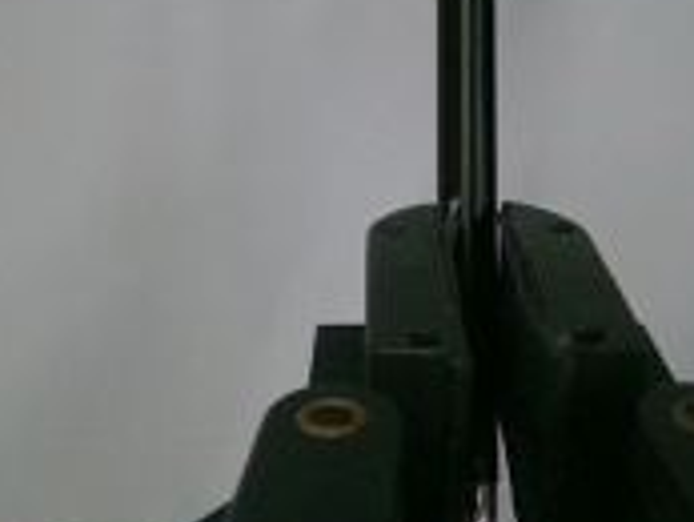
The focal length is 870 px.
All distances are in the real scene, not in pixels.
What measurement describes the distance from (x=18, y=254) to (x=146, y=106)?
0.040 meters

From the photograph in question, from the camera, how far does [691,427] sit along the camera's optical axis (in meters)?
0.069

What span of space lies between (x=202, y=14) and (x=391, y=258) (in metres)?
0.118

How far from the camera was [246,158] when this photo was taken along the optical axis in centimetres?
18.2

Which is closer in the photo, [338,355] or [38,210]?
[338,355]

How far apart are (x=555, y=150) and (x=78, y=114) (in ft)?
0.331

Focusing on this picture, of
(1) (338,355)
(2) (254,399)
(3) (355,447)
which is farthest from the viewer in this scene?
(2) (254,399)

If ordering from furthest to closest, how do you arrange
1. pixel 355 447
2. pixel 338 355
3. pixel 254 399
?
pixel 254 399 → pixel 338 355 → pixel 355 447

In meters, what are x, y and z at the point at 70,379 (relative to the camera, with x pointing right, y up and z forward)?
(-0.053, -0.023, 0.170)

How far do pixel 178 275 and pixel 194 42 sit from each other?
0.052 meters

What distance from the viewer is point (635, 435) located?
7.1 cm

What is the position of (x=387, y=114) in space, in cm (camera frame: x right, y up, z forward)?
(0.9, 3.1, 18.4)

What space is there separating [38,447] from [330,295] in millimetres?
62

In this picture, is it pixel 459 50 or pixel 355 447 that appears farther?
pixel 459 50

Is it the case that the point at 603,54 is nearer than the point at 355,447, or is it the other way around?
the point at 355,447

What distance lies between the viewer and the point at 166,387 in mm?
170

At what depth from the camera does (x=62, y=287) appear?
0.175 meters

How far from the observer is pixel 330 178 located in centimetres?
18.1

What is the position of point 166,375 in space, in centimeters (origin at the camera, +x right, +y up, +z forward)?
(-3.5, -2.2, 17.0)

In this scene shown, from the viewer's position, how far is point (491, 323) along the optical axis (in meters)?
0.094

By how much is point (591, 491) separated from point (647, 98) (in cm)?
13.0

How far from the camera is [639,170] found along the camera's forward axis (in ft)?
0.596

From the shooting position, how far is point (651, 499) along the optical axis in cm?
6.8
